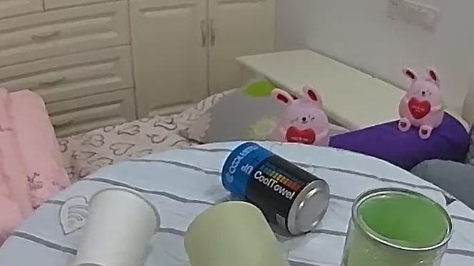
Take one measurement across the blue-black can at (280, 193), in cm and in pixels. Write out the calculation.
Physical size: about 12.2 cm
Opposite edges: (224, 162), (322, 216)
Apparent size = sqrt((322 - 224)^2 + (216 - 162)^2) = 112 px
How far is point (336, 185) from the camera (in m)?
0.537
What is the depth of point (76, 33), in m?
1.834
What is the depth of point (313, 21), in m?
2.000
